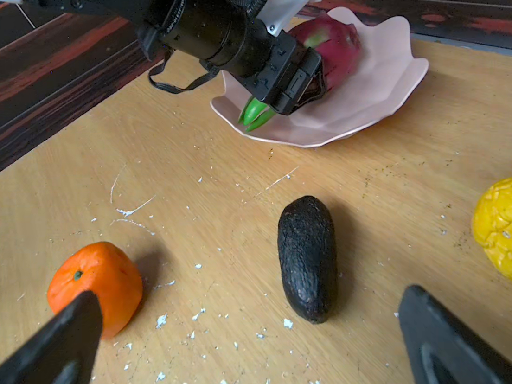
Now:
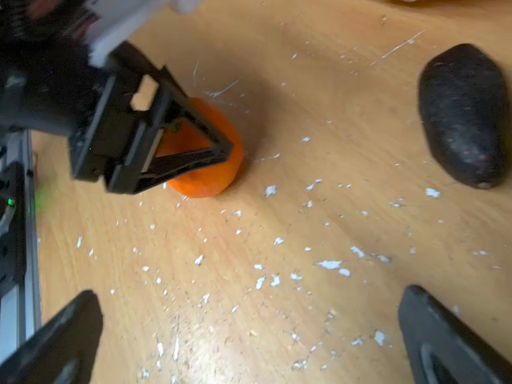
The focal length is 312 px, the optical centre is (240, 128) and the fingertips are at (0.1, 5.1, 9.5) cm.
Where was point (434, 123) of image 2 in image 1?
[282, 265]
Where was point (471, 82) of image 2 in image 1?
[306, 233]
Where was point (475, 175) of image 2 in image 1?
[306, 314]
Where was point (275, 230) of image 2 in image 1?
[159, 364]
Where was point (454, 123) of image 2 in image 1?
[292, 269]
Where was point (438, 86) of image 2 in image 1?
[284, 234]
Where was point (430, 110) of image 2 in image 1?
[280, 253]
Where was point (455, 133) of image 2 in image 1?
[292, 277]
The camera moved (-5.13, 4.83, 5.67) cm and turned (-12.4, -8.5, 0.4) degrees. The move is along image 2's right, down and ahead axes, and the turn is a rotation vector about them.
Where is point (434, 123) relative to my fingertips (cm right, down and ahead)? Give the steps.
In image 1: (282, 265)
Lens distortion: small
Without the rotation = (282, 265) rotated by (12.4, 8.5, -0.4) degrees = (327, 193)
Disparity in x = 327 − 434 = -107 px
Pixels from centre = 327 − 240 = 87 px
Depth = (focal length × move right − pixels from centre × move ahead) ÷ disparity = (312 × (-5.13) − 87 × 5.67) ÷ (-107) = (-1600.56 − 493.29) ÷ (-107) = -2093.85 ÷ (-107) = 19.6 cm
Right of the camera = (x − centre x) × depth ÷ focal length = (434 − 240) × 19.6 ÷ 312 = 12.2 cm
Down from the camera = (y − centre y) × depth ÷ focal length = (123 − 128) × 19.6 ÷ 312 = -0.3 cm
From the fingertips = (right, down, depth) − fingertips = (12.2, -0.3, 19.6) − (0.1, 5.1, 9.5) = (12.1, -5.4, 10.1) cm
Between the fingers? no
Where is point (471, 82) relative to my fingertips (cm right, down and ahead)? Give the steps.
In image 1: (306, 233)
Lens distortion: small
Without the rotation = (306, 233) rotated by (12.4, 8.5, -0.4) degrees = (352, 164)
Disparity in x = 352 − 471 = -119 px
Pixels from centre = 352 − 240 = 112 px
Depth = (focal length × move right − pixels from centre × move ahead) ÷ disparity = (312 × (-5.13) − 112 × 5.67) ÷ (-119) = (-1600.56 − 635.04) ÷ (-119) = -2235.6 ÷ (-119) = 18.8 cm
Right of the camera ≈ 14.0 cm
Down from the camera ≈ -2.6 cm
From the fingertips = (right, down, depth) − fingertips = (14.0, -2.6, 18.8) − (0.1, 5.1, 9.5) = (13.9, -7.7, 9.3) cm
Between the fingers? no
